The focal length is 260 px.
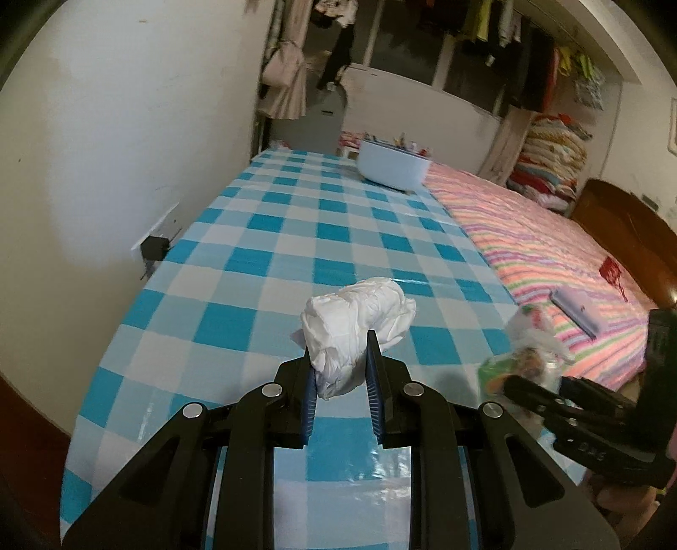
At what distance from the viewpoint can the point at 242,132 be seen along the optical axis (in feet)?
3.581

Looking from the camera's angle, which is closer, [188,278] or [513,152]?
[188,278]

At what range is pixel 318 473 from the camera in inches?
5.91

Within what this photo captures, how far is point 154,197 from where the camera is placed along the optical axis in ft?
1.615

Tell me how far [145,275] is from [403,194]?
0.706 meters

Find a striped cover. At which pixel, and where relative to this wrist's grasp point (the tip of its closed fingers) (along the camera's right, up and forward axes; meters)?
(550,262), offset (0.600, 0.078, 0.434)

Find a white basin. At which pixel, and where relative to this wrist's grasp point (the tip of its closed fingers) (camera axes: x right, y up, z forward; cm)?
(392,167), offset (13.7, 32.6, 50.6)

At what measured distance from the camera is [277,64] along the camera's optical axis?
41.63 inches

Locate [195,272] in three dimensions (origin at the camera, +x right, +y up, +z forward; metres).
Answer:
(-0.178, 0.007, 0.286)

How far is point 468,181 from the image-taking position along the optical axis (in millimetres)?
1111

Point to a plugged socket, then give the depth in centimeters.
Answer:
(155, 248), 47.3 centimeters

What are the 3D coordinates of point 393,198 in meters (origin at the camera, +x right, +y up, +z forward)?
(0.135, 0.204, 0.637)

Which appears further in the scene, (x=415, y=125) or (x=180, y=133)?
(x=415, y=125)

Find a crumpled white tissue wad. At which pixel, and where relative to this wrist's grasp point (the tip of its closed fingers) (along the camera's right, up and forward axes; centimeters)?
(356,326), offset (0.7, 1.5, -2.4)

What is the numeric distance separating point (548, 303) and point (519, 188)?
8.212ft

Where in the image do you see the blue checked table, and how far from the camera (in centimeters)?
[296,237], 39.4 centimeters

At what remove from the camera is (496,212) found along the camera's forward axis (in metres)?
0.794

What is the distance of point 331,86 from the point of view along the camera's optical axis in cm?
146.1

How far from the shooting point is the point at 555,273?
1.683ft

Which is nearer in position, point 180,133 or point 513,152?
point 180,133

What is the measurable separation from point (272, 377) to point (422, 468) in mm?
186

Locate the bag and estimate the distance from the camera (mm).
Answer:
(525,351), 155 mm

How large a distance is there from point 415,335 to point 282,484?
0.676ft
